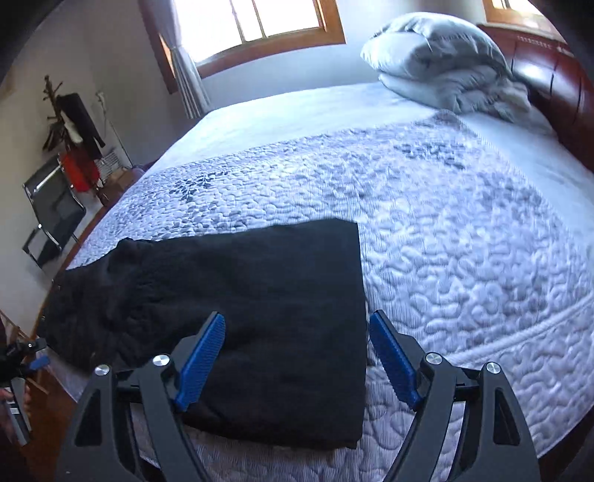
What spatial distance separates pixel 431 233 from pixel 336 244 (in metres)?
0.15

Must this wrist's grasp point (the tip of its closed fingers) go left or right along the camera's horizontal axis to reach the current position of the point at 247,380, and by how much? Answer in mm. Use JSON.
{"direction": "left", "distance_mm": 41}

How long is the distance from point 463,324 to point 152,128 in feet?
9.97

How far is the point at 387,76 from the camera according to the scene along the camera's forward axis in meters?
0.91

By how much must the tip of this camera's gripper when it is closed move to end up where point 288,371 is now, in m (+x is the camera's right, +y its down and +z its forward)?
(-0.008, 0.056, 0.031)

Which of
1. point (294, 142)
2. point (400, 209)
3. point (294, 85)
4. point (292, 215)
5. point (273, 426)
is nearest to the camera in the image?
point (273, 426)

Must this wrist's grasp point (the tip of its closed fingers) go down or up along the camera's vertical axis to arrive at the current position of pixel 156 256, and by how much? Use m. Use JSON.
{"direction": "up", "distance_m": 0.032}

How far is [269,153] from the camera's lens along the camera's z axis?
2.026ft

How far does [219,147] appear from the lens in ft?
2.60

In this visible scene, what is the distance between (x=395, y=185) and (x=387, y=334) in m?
0.35

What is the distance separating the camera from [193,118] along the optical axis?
6.009 feet

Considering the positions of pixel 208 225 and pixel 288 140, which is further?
pixel 288 140

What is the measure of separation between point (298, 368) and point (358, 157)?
472 millimetres

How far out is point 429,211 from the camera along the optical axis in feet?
0.99

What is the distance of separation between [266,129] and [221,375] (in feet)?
2.92

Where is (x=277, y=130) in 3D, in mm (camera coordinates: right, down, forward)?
(-74, -466, 777)

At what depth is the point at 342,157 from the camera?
501 mm

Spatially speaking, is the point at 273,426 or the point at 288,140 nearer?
the point at 273,426

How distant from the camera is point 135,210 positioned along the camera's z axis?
0.59 meters

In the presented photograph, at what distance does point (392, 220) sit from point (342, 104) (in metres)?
0.87

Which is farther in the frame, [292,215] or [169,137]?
[169,137]

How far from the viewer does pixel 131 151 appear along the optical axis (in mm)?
2162

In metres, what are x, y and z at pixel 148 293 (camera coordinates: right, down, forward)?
(-0.189, 0.052, 0.243)

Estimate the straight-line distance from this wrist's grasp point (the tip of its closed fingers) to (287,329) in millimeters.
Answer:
61

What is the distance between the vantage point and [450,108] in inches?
24.08

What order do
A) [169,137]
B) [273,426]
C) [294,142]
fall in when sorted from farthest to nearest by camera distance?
[169,137]
[294,142]
[273,426]

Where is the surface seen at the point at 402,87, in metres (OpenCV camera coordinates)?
(0.523, -0.814, 0.812)
